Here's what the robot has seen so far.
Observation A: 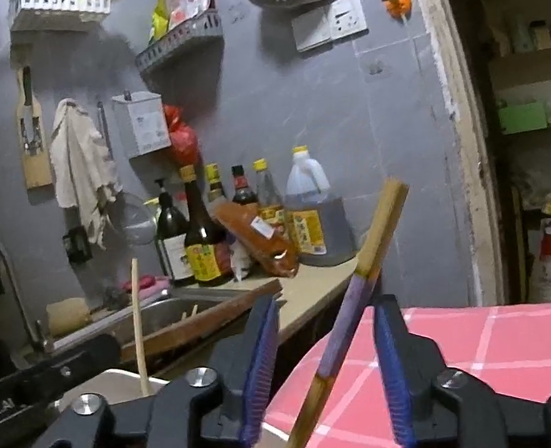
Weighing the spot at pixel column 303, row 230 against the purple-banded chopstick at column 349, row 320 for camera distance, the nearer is the purple-banded chopstick at column 349, row 320.
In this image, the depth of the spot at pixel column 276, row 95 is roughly 87.7 centimeters.
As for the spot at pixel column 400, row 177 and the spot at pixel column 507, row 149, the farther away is the spot at pixel column 507, row 149.
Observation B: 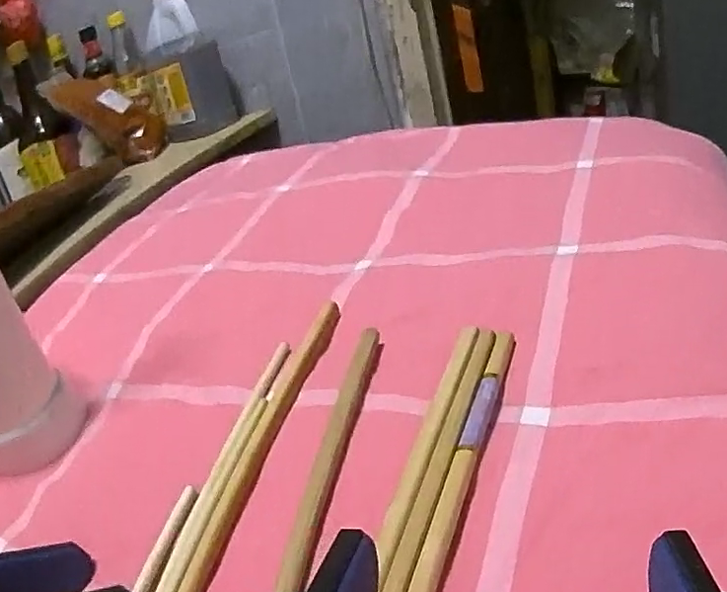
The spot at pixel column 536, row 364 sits 22.3 centimeters from the camera.
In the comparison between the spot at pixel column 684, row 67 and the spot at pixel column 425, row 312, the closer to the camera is the spot at pixel column 425, row 312.
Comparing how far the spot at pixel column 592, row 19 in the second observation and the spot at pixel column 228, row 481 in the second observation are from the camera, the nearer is the spot at pixel column 228, row 481 in the second observation.
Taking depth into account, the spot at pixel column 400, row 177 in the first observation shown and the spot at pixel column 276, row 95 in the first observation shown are 35.2 centimeters apart.
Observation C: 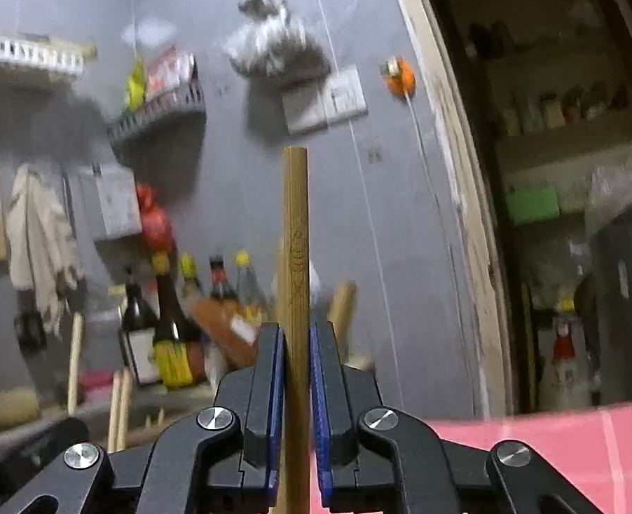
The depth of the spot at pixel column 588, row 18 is 149.3 centimeters.
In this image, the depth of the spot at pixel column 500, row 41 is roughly 174.4 centimeters.
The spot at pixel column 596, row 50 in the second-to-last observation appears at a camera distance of 179.6 centimeters.
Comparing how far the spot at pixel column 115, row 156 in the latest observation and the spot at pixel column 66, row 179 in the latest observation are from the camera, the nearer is the spot at pixel column 66, row 179 in the latest observation.
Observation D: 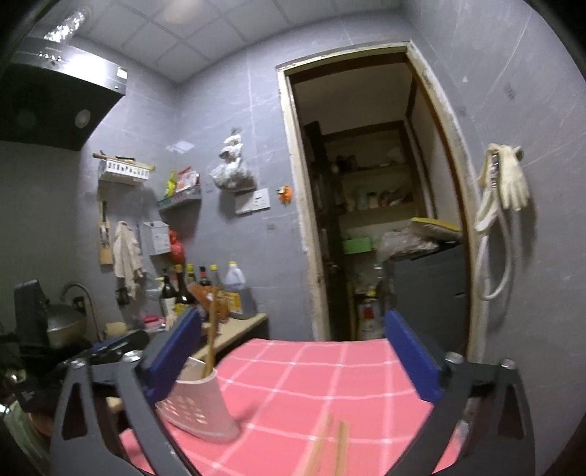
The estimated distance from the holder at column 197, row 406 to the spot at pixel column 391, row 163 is 224.7 centimeters.
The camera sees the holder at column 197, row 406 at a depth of 24.0 centimeters.
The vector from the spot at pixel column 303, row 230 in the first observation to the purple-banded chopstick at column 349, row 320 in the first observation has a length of 69.7 centimeters.
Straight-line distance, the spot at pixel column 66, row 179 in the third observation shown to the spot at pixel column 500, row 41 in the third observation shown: 191.2 centimeters.
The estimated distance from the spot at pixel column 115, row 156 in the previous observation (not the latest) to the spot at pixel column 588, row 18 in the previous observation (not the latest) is 205.8 centimeters.
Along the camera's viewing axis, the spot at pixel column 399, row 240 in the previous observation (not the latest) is 78.1 centimeters out.
